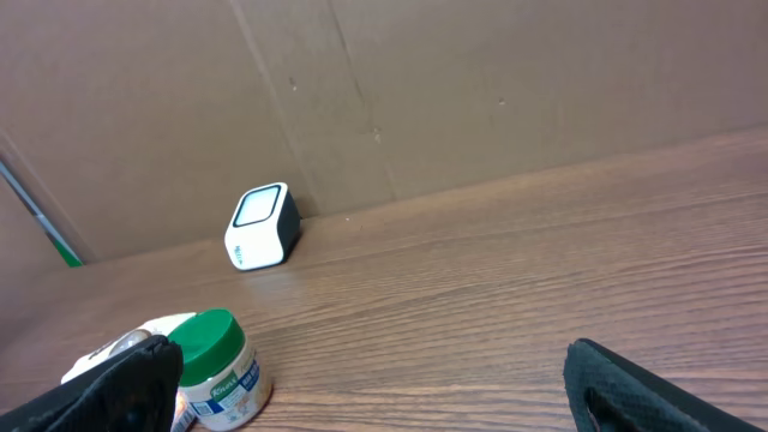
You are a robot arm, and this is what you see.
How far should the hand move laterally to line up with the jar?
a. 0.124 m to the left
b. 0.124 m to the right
a

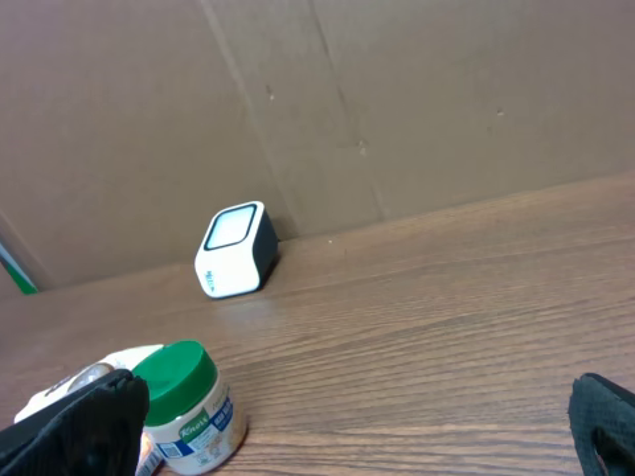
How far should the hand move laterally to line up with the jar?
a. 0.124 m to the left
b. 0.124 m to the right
a

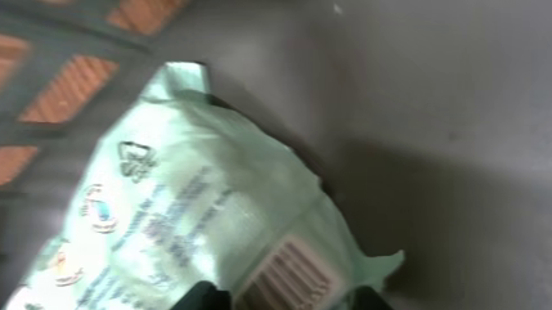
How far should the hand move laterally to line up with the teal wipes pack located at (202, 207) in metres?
0.018 m to the left

